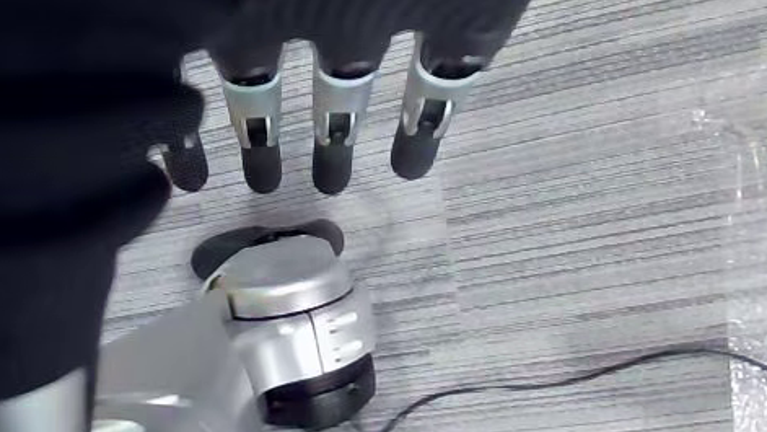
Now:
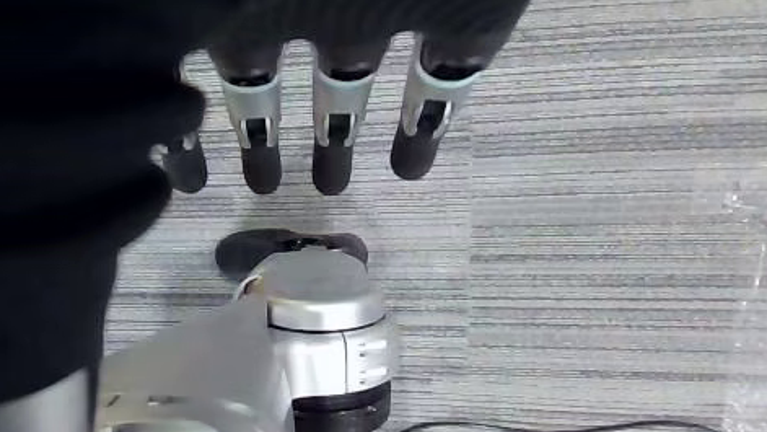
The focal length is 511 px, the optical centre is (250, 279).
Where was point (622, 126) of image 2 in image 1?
[576, 60]
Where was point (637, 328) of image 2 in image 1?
[626, 262]
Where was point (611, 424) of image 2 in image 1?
[617, 363]
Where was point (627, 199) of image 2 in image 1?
[594, 134]
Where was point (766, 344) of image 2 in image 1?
[758, 256]
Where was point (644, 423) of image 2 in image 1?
[649, 356]
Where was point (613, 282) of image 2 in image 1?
[594, 221]
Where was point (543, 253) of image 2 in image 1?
[518, 204]
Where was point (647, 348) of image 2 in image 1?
[639, 280]
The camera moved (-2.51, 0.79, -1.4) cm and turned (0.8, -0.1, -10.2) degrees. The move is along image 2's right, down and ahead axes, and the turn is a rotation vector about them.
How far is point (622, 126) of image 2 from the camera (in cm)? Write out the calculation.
Same point in image 1: (576, 60)
Lens distortion: small
Corrected for the turn = (576, 60) rotated by (-0.8, 0.1, 10.2) degrees = (608, 129)
Shift in x = 608 - 622 = -14 px
Pixels from centre = 608 - 250 = 358 px
Depth = (focal length * move right - pixels from centre * move ahead) / shift = (511 * (-2.51) - 358 * (-1.4)) / (-14) = (-1282.61 - (-501.2)) / (-14) = -781.41 / (-14) = 55.8 cm
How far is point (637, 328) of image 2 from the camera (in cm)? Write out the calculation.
Same point in image 1: (626, 262)
Lens distortion: small
Corrected for the turn = (626, 262) rotated by (-0.8, 0.1, 10.2) degrees = (624, 336)
Shift in x = 624 - 637 = -13 px
Pixels from centre = 624 - 250 = 374 px
Depth = (focal length * move right - pixels from centre * move ahead) / shift = (511 * (-2.51) - 374 * (-1.4)) / (-13) = (-1282.61 - (-523.6)) / (-13) = -759.01 / (-13) = 58.4 cm
